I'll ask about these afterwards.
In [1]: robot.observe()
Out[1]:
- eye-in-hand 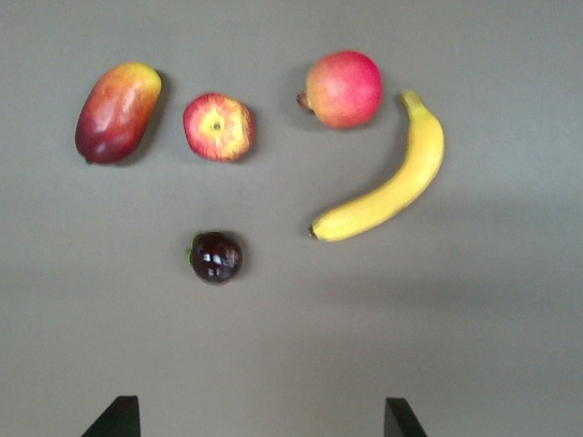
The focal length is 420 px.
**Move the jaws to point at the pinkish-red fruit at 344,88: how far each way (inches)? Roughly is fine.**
3 in right and 8 in up

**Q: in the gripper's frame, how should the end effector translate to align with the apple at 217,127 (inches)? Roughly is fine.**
2 in left and 7 in up

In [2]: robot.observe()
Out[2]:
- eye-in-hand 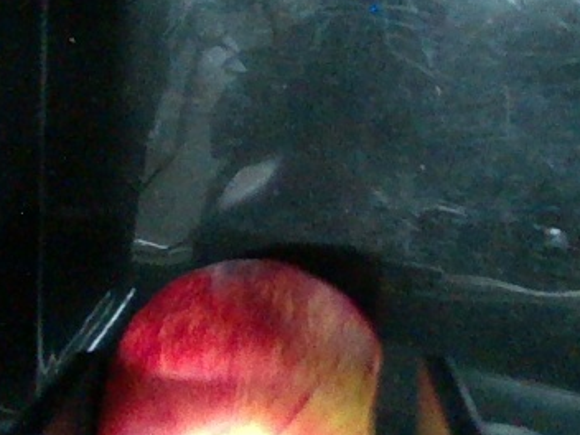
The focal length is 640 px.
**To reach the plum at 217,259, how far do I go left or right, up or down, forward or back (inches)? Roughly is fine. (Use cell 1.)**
3 in left, 2 in up and 12 in forward

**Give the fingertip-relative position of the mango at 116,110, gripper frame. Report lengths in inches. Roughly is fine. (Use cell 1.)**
7 in left, 8 in up and 11 in forward

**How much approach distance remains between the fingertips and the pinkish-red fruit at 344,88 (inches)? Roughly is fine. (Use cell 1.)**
10 in

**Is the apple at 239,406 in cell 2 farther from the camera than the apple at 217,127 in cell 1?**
no

